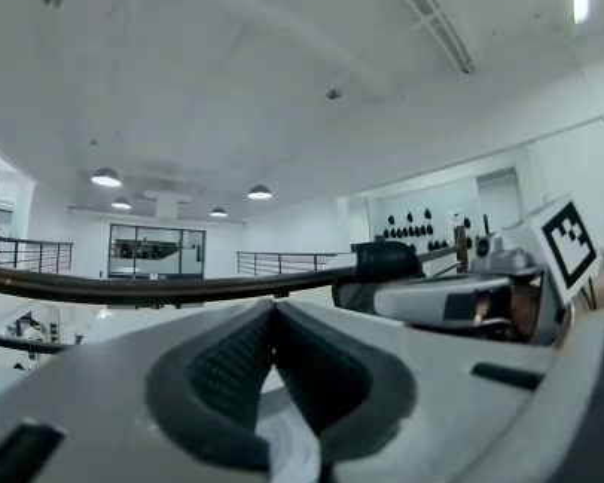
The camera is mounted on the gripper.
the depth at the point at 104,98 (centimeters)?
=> 234.4 cm.
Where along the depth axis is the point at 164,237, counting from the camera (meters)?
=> Roughly 6.045 m from the viewpoint.
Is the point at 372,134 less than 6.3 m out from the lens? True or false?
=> True.
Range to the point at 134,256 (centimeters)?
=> Roughly 572.9 cm.
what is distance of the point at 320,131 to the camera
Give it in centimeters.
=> 446.7 cm, roughly.
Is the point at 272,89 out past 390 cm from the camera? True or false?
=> False.
